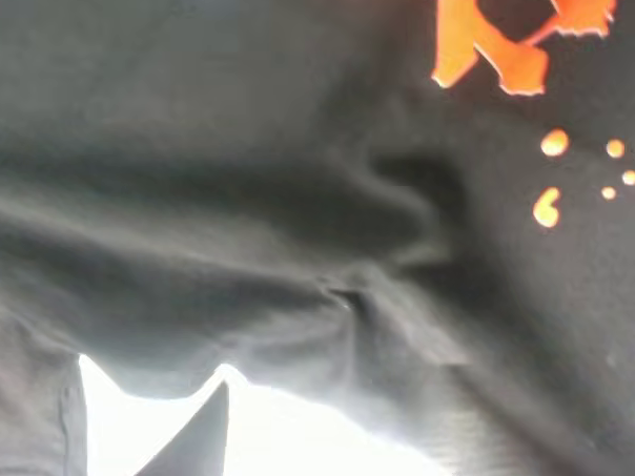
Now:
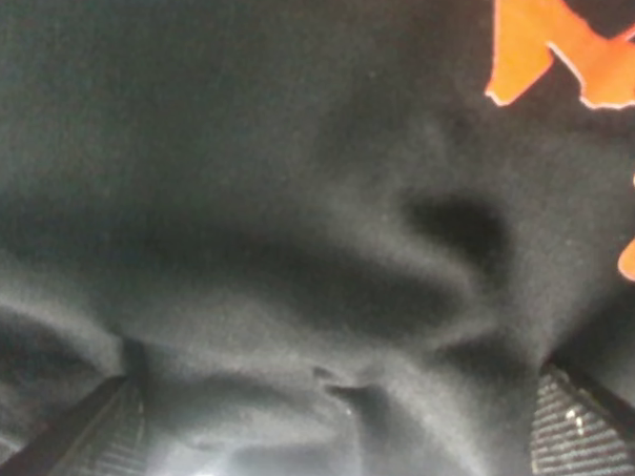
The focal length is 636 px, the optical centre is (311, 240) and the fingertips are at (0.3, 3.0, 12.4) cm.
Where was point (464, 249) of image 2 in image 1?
[422, 192]
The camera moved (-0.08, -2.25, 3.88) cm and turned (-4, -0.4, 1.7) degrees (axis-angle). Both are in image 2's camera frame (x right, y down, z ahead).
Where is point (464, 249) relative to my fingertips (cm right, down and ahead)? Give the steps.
Same point in image 1: (422, 192)
Lens distortion: small
With the camera's turn undone = (422, 192) rotated by (4, 0.4, -1.7) degrees = (425, 144)
Disparity in y = 144 - 249 = -105 px
Pixels from centre = 144 - 240 = -96 px
Depth = (focal length × move down - pixels from centre × move ahead) / disparity = (636 × (-2.25) - (-96) × 3.88) / (-105) = (-1431 - (-372.48)) / (-105) = -1058.52 / (-105) = 10.1 cm
Right of the camera = (x - centre x) × depth / focal length = (464 - 311) × 10.1 / 636 = 2.4 cm
Down from the camera = (y - centre y) × depth / focal length = (249 - 240) × 10.1 / 636 = 0.1 cm
From the fingertips = (right, down, depth) - fingertips = (2.4, 0.1, 10.1) - (0.3, 3.0, 12.4) = (2.1, -2.9, -2.3) cm
Between the fingers? no
